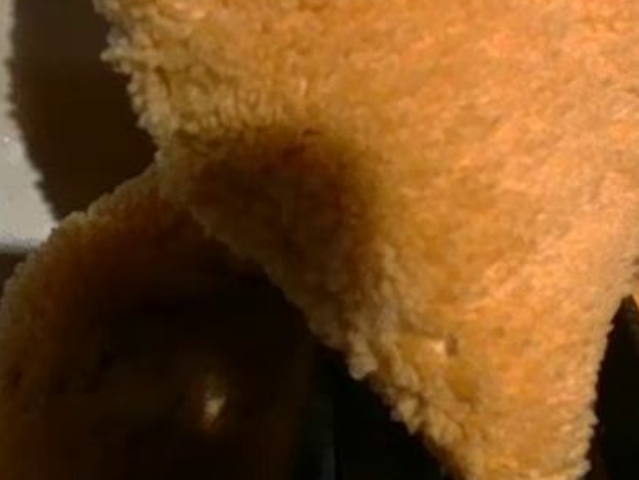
Input: Under 20 cm from the camera, point x=638, y=451?
A) Yes
B) No
Output: A
Input: Quick one: depth of point x=77, y=64?
A) 27.8 cm
B) 17.5 cm
Output: B
Input: how far away is point x=392, y=479 from the camera in this shot
A) 8.6 cm
B) 4.3 cm
Output: A
Input: What's the 3D distance point x=638, y=451 to point x=17, y=117?
A) 4.4 cm
B) 11.9 cm
C) 7.2 cm
Output: B
Input: So how far is point x=77, y=64 from point x=392, y=479?
A) 7.5 cm
B) 11.1 cm
Output: B
